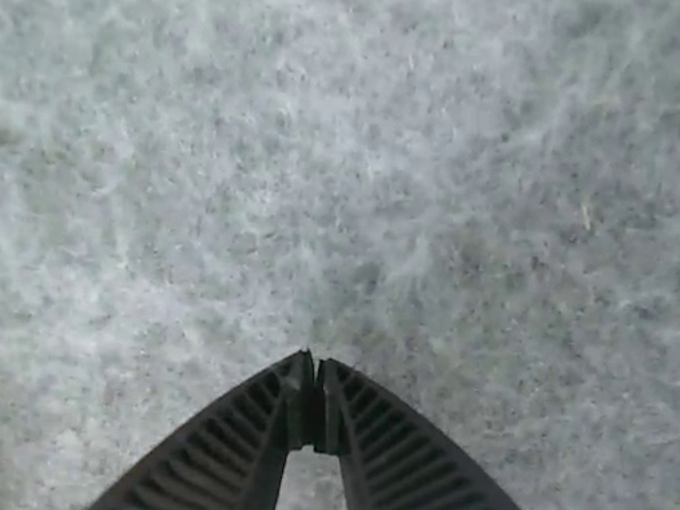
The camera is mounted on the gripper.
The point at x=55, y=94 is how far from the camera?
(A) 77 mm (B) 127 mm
B
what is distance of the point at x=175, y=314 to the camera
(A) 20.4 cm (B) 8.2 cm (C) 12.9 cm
C
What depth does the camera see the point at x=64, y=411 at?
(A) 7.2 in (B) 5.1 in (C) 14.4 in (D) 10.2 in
B
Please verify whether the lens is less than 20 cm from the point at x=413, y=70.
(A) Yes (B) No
A
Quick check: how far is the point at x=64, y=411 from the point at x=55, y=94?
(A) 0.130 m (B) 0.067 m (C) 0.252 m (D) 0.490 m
B
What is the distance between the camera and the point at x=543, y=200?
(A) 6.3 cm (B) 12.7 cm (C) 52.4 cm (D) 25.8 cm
B
